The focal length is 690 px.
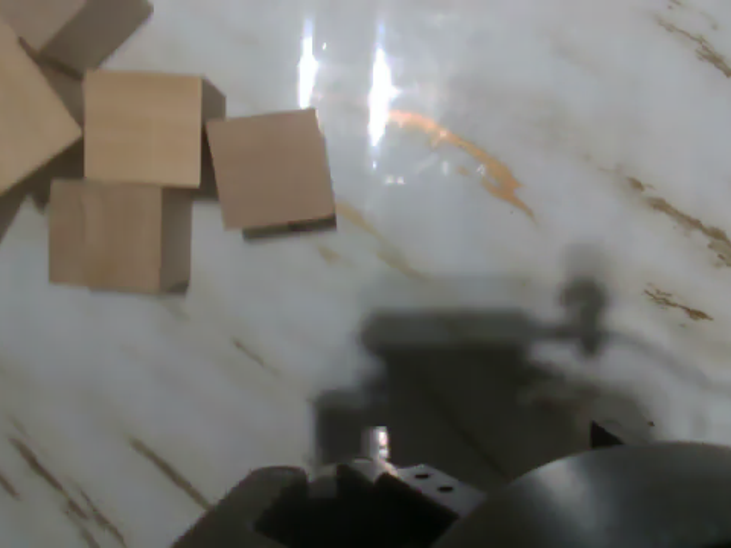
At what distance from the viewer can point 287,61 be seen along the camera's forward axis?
20.9cm

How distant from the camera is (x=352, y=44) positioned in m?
0.209

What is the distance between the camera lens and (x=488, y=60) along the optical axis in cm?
20.9

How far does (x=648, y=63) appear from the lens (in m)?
0.208

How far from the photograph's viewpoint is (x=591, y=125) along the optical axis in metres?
0.211
